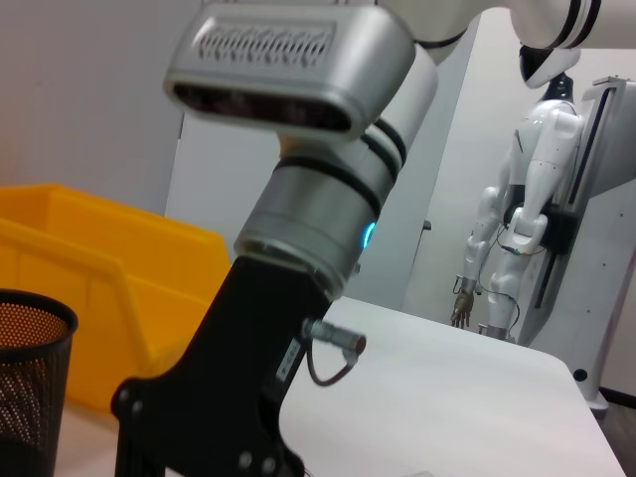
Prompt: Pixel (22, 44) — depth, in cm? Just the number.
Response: 53.1

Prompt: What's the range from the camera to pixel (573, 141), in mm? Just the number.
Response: 1825

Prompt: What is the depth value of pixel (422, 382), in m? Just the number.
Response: 0.622

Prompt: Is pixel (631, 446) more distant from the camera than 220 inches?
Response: no

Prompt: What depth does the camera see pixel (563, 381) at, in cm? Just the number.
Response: 71.7

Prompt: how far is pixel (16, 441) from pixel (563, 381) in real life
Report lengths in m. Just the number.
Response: 0.607

